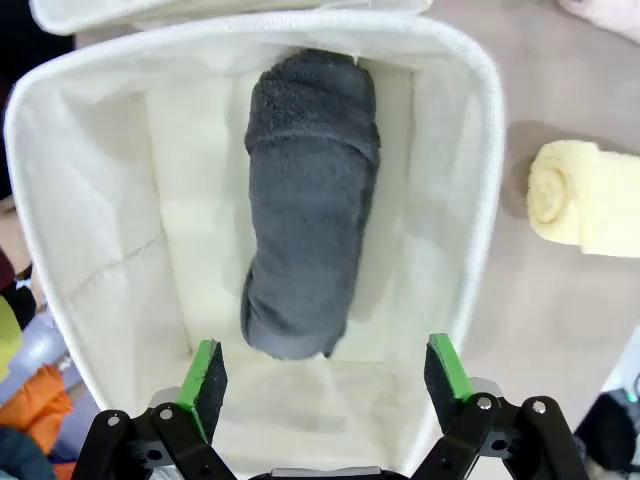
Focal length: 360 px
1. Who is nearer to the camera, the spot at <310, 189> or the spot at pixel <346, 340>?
The spot at <310, 189>
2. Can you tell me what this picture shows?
A gripper with black and green fingers is over a white fabric bin holding a rolled dark grey towel, with a rolled pale yellow towel on the surface beside it.
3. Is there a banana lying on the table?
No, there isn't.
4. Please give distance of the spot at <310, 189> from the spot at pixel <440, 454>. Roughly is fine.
15 centimetres
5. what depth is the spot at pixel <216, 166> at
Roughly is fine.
26 centimetres
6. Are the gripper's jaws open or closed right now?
The gripper is open, with its two jaws spread wide apart.
